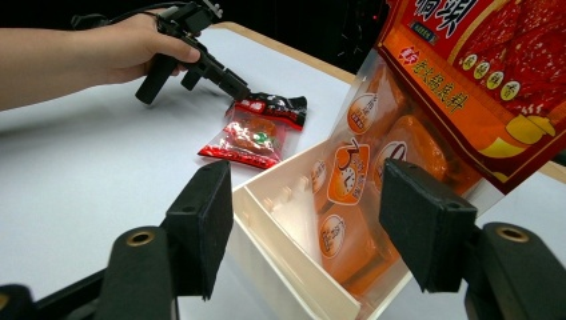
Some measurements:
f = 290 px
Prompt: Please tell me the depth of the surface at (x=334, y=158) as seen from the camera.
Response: The surface at (x=334, y=158) has a depth from the camera of 26.3 centimetres.

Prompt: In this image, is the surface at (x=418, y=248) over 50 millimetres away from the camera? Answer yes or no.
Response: yes

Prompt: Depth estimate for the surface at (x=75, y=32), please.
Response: The estimated depth of the surface at (x=75, y=32) from the camera is 32.0 centimetres.

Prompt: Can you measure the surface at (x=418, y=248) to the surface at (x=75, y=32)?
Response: As the crow flies, the surface at (x=418, y=248) to the surface at (x=75, y=32) is 39.7 centimetres.

